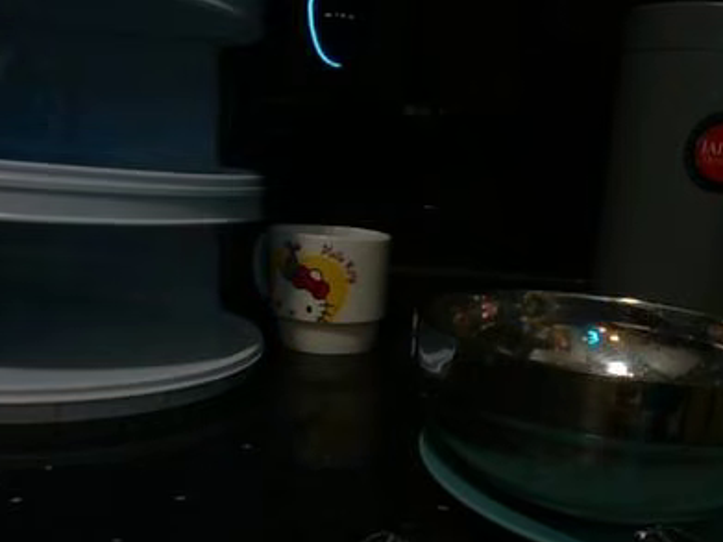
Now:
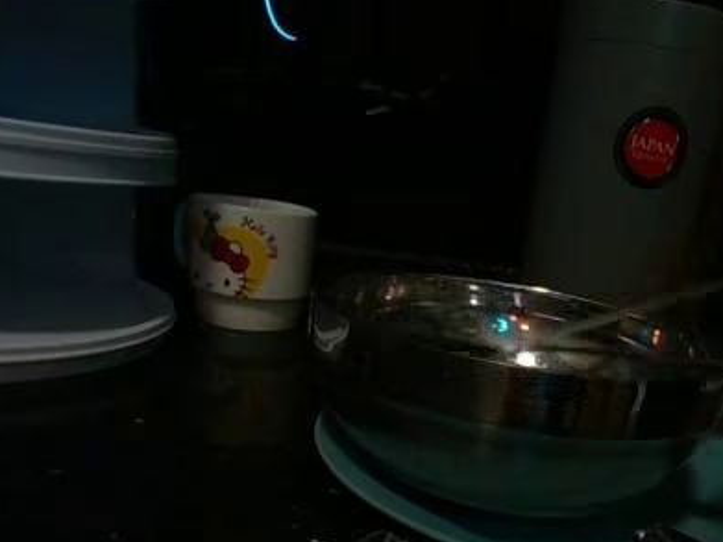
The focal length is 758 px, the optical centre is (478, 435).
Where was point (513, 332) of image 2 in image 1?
[603, 343]
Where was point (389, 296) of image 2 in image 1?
[485, 314]
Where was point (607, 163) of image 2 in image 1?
[676, 170]
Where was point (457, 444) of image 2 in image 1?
[563, 457]
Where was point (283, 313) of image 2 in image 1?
[363, 335]
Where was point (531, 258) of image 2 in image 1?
[604, 269]
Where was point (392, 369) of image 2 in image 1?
[497, 386]
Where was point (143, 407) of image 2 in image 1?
[245, 434]
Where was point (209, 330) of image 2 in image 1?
[293, 356]
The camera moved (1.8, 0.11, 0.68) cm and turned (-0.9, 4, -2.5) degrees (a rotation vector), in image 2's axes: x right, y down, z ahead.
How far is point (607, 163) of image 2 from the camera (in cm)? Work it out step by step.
Match in image 1: (676, 170)
Lens distortion: small
With the camera's turn undone = (676, 170) rotated by (0.9, -4, 2.5) degrees = (633, 169)
Parallax in x = 633 - 607 = 26 px
Pixels from centre = 633 - 478 = 155 px
Depth = (focal length × move right - pixels from centre × move ahead) / parallax = (758 × 1.8 - 155 × 0.68) / 26 = (1364.4 - 105.4) / 26 = 1259 / 26 = 48.4 cm
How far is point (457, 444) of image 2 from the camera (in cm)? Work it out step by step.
Match in image 1: (563, 457)
Lens distortion: small
With the camera's turn undone = (563, 457) rotated by (0.9, -4, 2.5) degrees = (509, 448)
Parallax in x = 509 - 457 = 52 px
Pixels from centre = 509 - 478 = 31 px
Depth = (focal length × move right - pixels from centre × move ahead) / parallax = (758 × 1.8 - 31 × 0.68) / 52 = (1364.4 - 21.08) / 52 = 1343.32 / 52 = 25.8 cm
